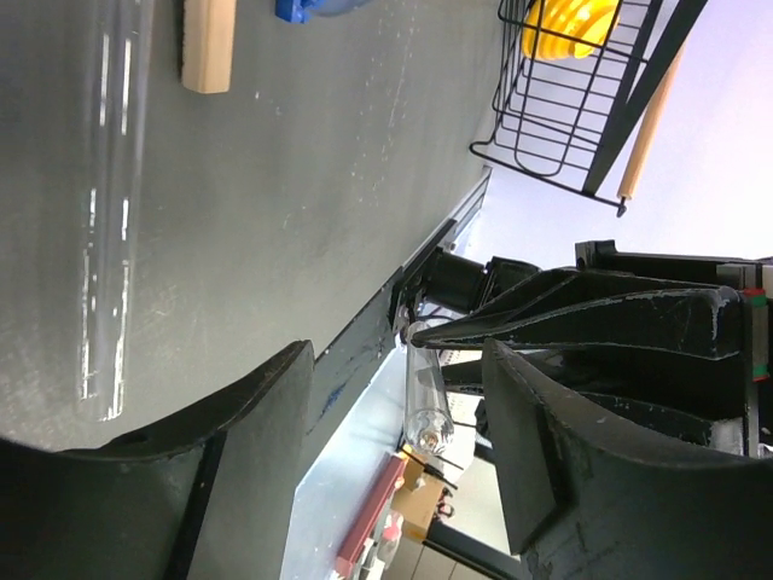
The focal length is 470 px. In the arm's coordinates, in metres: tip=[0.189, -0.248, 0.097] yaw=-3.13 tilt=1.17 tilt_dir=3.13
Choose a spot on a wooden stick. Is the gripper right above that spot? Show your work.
Wooden stick: pixel (210, 18)
Going straight down, the gripper lands at: (176, 272)
Gap right in the picture ≈ 0.039 m
Gap up in the picture ≈ 0.075 m
Picture right, in the arm's axes = (cos(yaw), sin(yaw)) = (cos(-3.13), sin(-3.13)) = (-1.000, -0.012)
Picture up, in the arm's axes = (-sin(yaw), cos(yaw)) = (0.012, -1.000)
Move = gap right × picture right + gap up × picture up = 0.039 × (-1.000, -0.012) + 0.075 × (0.012, -1.000) = (-0.038, -0.075) m
New position = tip + move = (0.189, -0.248) + (-0.038, -0.075) = (0.151, -0.323) m
Distance to move = √((-0.038)² + (-0.075)²) = 0.084 m
Lined up (within 0.02 m)? 0.084 ≥ 0.02, so no
